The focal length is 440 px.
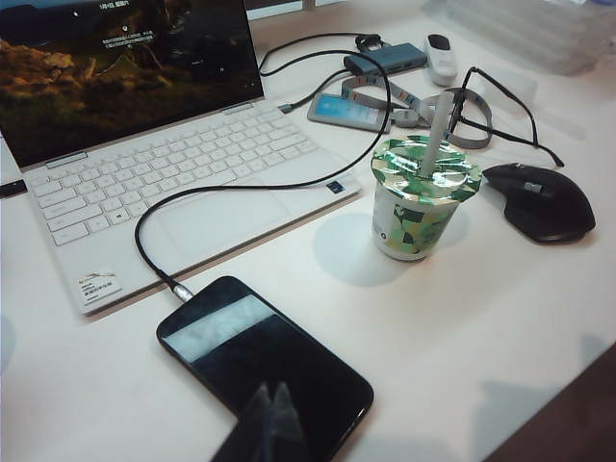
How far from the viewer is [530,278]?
41.6 centimetres

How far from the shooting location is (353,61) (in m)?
0.649

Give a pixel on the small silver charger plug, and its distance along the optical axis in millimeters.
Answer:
[181,292], 365 millimeters

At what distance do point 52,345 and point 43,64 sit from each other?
284mm

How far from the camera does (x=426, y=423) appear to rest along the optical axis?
318 millimetres

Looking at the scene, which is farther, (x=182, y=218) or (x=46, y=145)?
(x=46, y=145)

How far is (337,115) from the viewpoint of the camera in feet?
1.875

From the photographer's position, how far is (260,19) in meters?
0.764

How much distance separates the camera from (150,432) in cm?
30.1

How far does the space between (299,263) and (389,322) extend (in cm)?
9.9

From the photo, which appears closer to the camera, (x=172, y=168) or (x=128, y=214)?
(x=128, y=214)

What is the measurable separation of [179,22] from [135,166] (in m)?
0.173

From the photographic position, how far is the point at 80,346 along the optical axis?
340 millimetres

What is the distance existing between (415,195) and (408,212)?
20 millimetres

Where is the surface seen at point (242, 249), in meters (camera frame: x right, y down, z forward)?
(-0.071, 0.017, 0.418)

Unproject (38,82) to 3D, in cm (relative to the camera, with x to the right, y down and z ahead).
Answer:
(-28.1, -15.2, 44.2)

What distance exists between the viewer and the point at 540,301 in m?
0.399

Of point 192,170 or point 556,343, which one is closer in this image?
point 556,343
